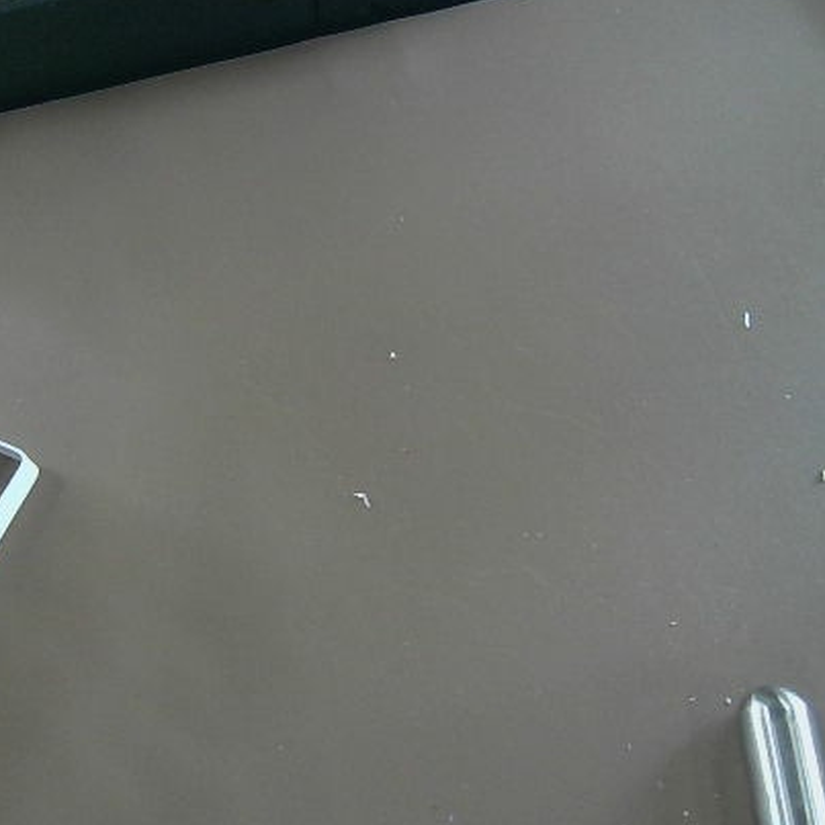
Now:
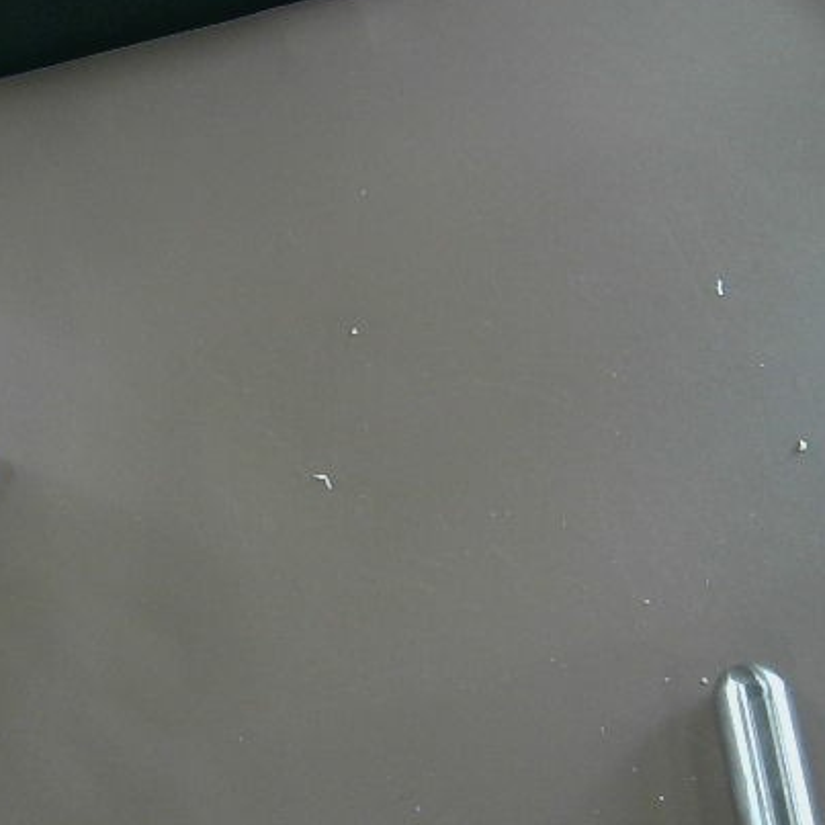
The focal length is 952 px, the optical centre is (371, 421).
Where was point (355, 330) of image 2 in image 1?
[393, 353]
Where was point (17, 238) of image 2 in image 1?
[68, 257]
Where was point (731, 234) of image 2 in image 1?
[759, 268]
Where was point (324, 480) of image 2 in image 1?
[362, 498]
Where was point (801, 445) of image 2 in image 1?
[823, 474]
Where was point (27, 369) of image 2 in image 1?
[77, 384]
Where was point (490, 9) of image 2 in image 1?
[526, 43]
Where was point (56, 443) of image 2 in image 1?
[104, 456]
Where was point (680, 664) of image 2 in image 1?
[705, 684]
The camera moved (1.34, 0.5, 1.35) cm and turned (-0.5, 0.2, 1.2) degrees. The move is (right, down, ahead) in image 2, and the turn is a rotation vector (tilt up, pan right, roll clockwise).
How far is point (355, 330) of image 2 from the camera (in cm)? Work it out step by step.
Same point in image 1: (393, 353)
Lens distortion: small
With the camera's turn undone = (393, 353) rotated by (0.5, -0.2, -1.2) degrees = (388, 344)
Shift in x = 388 − 355 = 33 px
Pixels from centre = 388 − 371 = 17 px
Depth = (focal length × move right − pixels from centre × move ahead) ÷ shift = (952 × 1.34 − 17 × 1.35) ÷ 33 = (1275.68 − 22.95) ÷ 33 = 1252.73 ÷ 33 = 38.0 cm
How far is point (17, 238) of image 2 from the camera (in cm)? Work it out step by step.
Same point in image 1: (68, 257)
Lens distortion: small
With the camera's turn undone = (68, 257) rotated by (0.5, -0.2, -1.2) degrees = (60, 255)
Shift in x = 60 − 17 = 43 px
Pixels from centre = 60 − 371 = -311 px
Depth = (focal length × move right − pixels from centre × move ahead) ÷ shift = (952 × 1.34 − (-311) × 1.35) ÷ 43 = (1275.68 − (-419.85)) ÷ 43 = 1695.53 ÷ 43 = 39.4 cm
